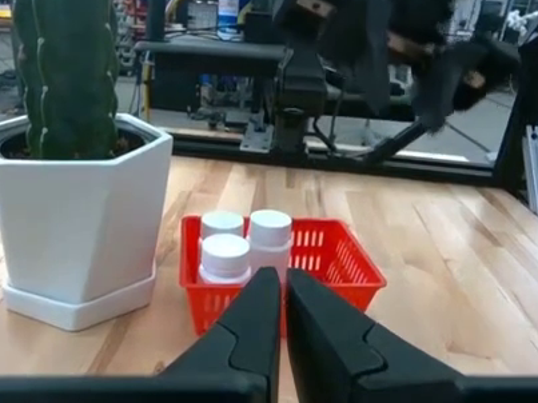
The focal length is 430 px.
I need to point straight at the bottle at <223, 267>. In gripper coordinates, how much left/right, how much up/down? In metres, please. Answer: left: 0.03 and down: 0.10
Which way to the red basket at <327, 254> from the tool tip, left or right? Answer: right
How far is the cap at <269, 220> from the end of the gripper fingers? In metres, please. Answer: 0.26
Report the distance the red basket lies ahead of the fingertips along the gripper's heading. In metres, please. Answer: 0.29
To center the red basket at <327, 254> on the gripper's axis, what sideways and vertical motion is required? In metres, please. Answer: right: 0.07 and down: 0.13
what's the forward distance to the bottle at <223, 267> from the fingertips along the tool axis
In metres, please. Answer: 0.21
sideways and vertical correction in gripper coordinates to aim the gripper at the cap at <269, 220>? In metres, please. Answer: right: 0.01 and down: 0.08
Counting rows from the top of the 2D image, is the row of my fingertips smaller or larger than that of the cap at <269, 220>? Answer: larger
